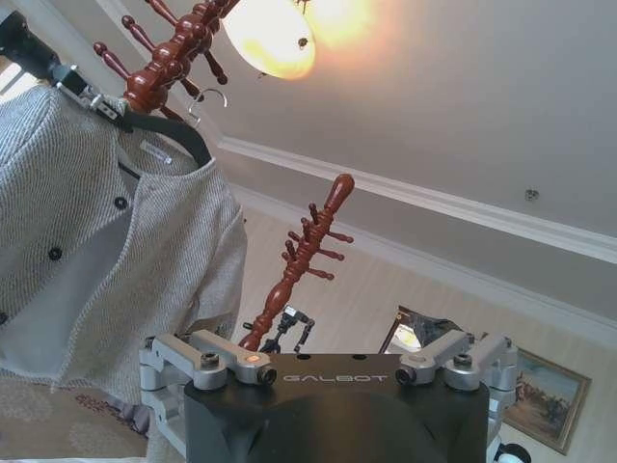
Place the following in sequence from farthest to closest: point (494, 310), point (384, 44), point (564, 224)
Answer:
point (494, 310) > point (564, 224) > point (384, 44)

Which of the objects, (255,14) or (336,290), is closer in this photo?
(255,14)

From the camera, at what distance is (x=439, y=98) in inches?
84.10

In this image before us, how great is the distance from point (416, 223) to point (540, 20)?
6.570 ft

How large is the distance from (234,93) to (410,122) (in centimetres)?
164.7

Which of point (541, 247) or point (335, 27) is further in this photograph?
point (541, 247)

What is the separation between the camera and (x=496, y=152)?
2264mm

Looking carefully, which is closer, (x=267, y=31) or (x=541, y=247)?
(x=267, y=31)

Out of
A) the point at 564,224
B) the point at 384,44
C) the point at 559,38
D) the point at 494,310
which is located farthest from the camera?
the point at 494,310

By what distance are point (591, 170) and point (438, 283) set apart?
1.894 m

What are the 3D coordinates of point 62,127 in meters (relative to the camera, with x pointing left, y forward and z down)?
(0.330, 0.512, -0.146)

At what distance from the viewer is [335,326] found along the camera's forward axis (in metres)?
3.867

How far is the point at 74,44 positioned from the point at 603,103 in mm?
4440

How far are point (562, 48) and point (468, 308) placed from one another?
2.455 meters

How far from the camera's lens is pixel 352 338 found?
12.291ft

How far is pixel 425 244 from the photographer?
363.1cm

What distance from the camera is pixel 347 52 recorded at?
86.78 inches

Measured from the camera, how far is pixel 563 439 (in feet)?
9.118

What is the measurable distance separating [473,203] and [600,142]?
104.4 centimetres

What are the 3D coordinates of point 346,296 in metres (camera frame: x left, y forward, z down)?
(-0.447, 3.984, 0.653)

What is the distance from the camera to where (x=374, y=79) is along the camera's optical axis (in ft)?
7.471

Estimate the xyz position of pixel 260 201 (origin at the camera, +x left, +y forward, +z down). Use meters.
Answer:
(0.582, 5.101, -0.450)

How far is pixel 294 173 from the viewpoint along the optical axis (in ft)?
12.495
